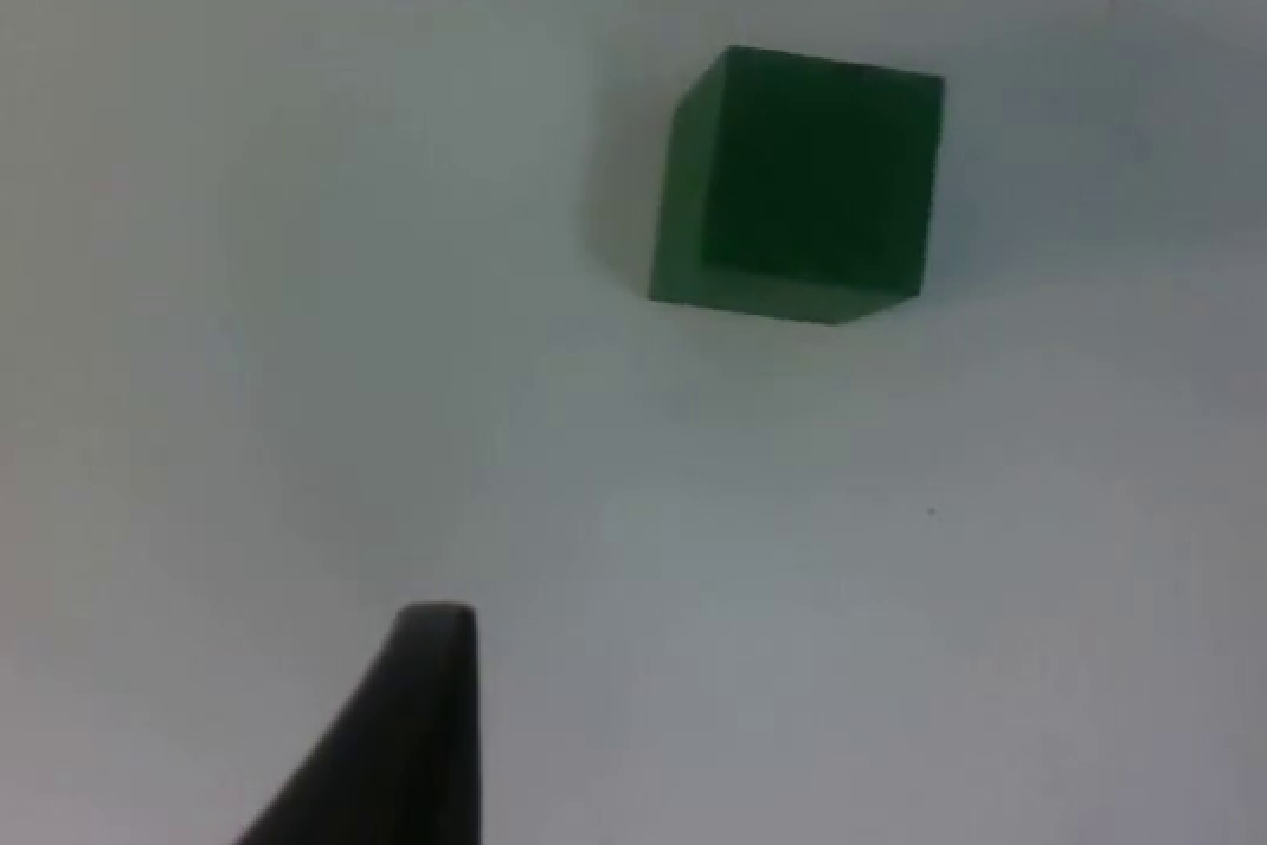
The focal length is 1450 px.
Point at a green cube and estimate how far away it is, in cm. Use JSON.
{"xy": [801, 157], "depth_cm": 31.2}
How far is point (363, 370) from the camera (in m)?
0.343
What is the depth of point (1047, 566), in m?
0.354
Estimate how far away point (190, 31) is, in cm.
35.2
